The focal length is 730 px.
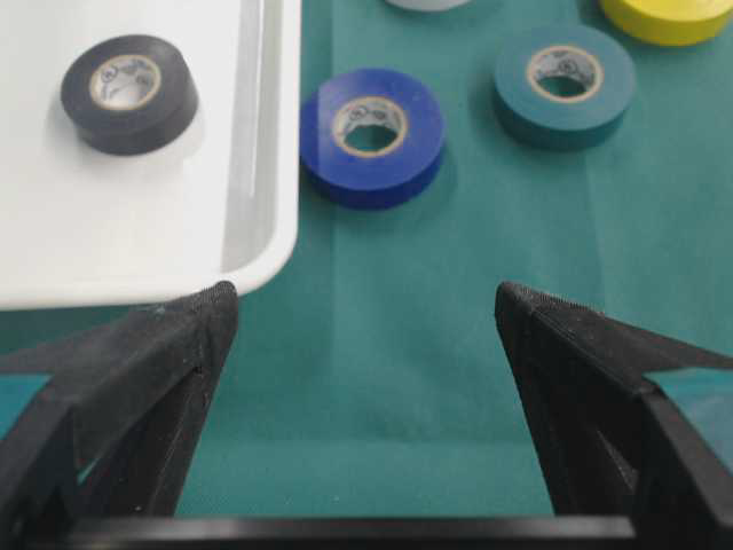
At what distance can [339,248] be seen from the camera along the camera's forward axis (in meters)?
0.351

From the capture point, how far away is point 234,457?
0.307 m

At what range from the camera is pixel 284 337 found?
1.086ft

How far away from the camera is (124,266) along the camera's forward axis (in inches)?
13.81

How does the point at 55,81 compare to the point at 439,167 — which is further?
the point at 55,81

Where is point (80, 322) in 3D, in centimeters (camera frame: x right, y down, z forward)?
(-12.8, 2.5, 34.1)

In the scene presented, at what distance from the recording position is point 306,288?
342mm

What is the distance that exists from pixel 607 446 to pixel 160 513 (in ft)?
0.257

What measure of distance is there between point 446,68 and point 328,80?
6.5cm

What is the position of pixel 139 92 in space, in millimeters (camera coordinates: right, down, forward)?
(-118, -96, 397)

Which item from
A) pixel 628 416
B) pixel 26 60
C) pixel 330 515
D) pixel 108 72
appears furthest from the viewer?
pixel 26 60

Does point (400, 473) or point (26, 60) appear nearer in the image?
point (400, 473)

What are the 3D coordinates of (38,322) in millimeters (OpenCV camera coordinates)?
(-149, 25, 342)

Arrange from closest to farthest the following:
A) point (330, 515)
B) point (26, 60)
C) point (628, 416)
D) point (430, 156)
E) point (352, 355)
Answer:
point (628, 416) → point (330, 515) → point (352, 355) → point (430, 156) → point (26, 60)

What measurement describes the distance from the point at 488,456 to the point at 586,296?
0.088 metres

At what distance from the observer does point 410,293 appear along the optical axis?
1.108 feet

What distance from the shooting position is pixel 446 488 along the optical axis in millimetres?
296

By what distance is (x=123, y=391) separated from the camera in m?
0.103

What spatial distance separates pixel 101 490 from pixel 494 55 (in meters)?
0.339

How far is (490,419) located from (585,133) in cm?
14.9

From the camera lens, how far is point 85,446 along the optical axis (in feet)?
0.303

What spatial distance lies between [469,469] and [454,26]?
247 mm

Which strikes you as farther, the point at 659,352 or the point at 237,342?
the point at 237,342
